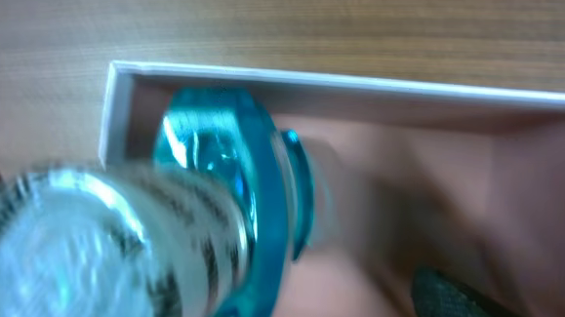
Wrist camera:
The distance from the camera to the container near x=464, y=169 is 19.9 centimeters.
The container near x=464, y=169 is positioned to the gripper's right.
